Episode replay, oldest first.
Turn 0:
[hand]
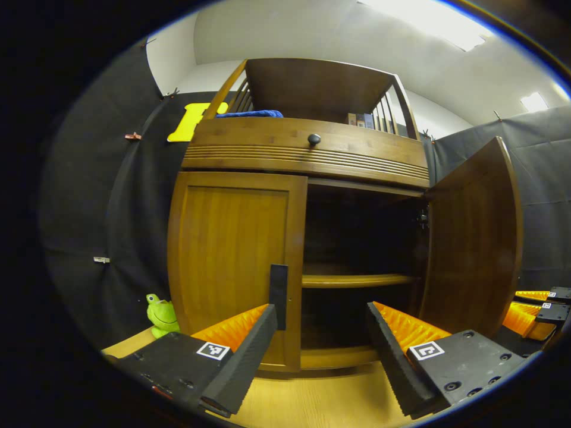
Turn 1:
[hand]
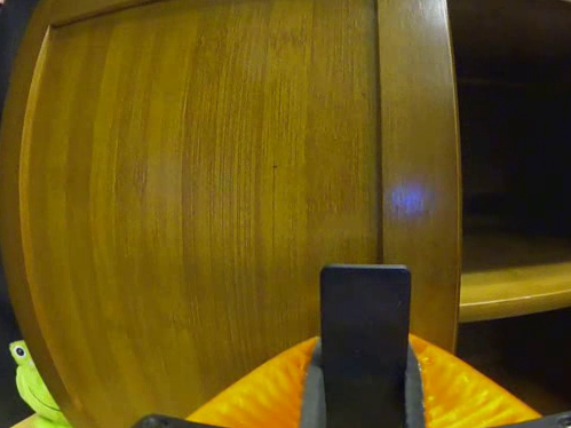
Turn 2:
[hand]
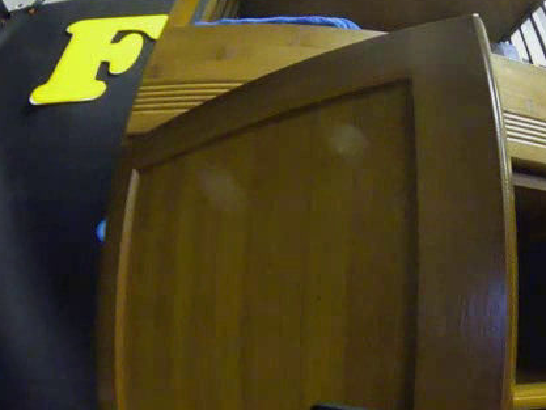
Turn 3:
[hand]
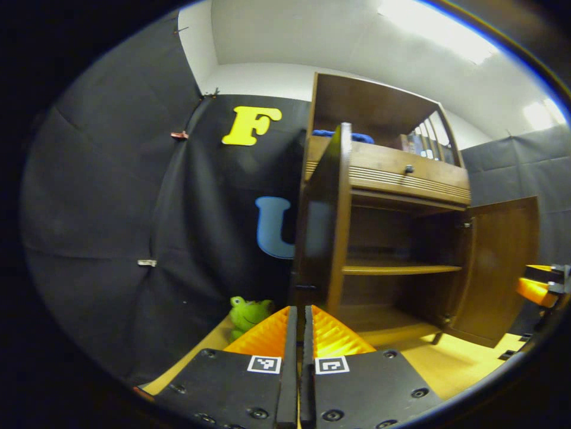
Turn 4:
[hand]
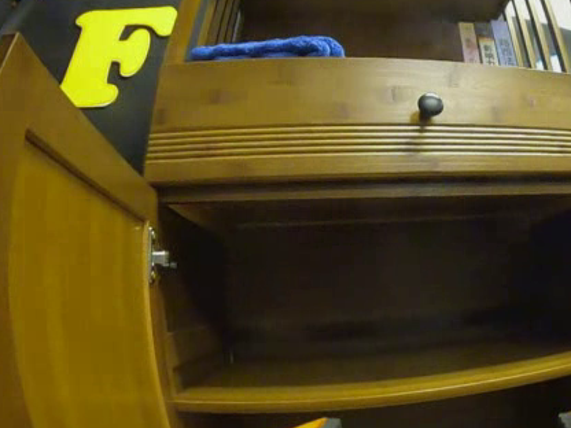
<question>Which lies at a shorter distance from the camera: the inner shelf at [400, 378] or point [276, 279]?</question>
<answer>the inner shelf at [400, 378]</answer>
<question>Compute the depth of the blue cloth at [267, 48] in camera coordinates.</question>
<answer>19.6 in</answer>
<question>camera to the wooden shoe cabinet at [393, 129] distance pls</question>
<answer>16.4 in</answer>
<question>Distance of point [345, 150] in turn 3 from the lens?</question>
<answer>6.8 in</answer>
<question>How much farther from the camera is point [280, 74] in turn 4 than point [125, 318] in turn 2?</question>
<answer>6.1 in</answer>
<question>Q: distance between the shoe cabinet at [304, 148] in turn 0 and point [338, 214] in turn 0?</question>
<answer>15.2 in</answer>
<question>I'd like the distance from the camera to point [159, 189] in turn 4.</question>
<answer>16.7 in</answer>
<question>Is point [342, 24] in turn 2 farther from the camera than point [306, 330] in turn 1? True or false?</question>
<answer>true</answer>
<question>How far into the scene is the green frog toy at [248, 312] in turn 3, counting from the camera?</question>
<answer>19.3 in</answer>
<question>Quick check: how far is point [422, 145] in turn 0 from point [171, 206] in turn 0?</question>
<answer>23.7 in</answer>
